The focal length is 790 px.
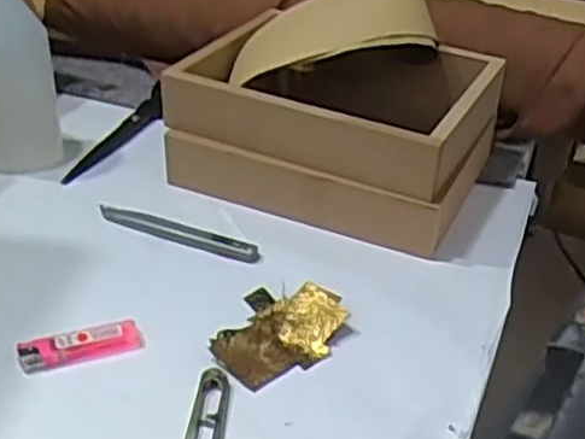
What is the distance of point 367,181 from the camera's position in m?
0.626

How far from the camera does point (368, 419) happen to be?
49.3 cm

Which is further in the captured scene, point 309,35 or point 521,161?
point 521,161

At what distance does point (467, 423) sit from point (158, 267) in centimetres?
26.3

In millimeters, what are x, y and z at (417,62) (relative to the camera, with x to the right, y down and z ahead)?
(114, -143, 711)

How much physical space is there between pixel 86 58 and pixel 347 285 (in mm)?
485

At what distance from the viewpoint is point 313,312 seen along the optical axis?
21.88 inches

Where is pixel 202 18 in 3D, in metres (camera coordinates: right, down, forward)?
(-0.102, -0.227, 0.902)

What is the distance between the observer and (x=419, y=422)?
48.8cm

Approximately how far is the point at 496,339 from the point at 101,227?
1.066 ft

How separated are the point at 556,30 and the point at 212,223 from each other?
1.342 feet

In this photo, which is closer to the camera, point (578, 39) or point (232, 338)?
point (232, 338)

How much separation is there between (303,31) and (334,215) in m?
0.177

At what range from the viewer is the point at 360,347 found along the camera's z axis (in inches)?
21.34

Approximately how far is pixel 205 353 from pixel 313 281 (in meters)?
0.103

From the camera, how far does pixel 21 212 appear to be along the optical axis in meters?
0.656

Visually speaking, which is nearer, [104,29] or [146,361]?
[146,361]

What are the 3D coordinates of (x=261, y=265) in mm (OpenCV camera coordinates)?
(-24, 36, 613)

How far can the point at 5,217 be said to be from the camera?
0.650 meters

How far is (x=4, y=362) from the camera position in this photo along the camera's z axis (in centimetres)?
51.9

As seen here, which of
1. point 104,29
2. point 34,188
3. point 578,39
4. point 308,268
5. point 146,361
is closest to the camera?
point 146,361

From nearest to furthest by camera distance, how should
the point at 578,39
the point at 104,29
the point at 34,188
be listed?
the point at 34,188
the point at 578,39
the point at 104,29

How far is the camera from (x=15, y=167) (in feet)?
2.397
